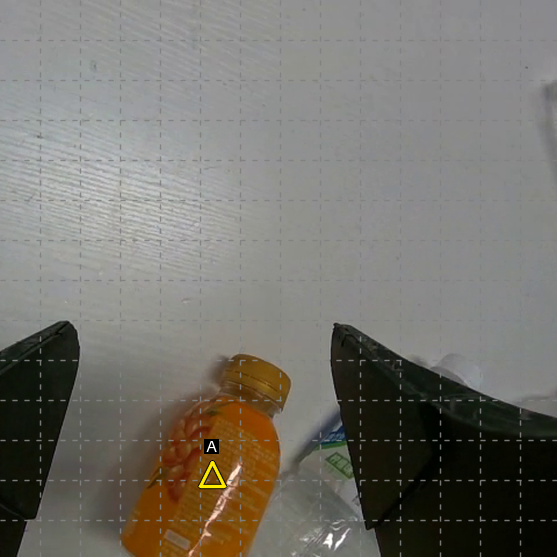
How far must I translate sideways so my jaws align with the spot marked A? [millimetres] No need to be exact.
right: 2 millimeters
